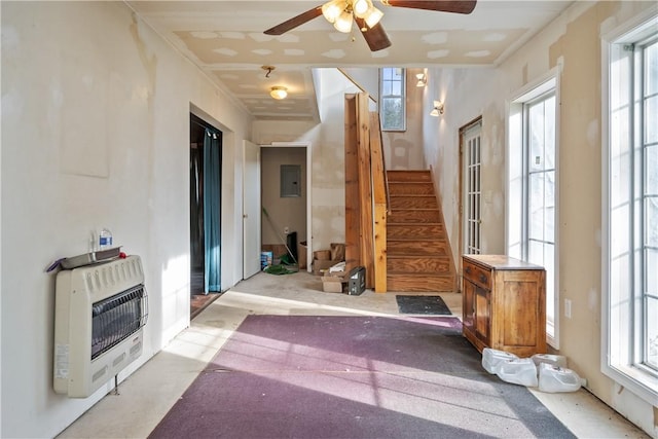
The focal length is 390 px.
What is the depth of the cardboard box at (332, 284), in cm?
523.4
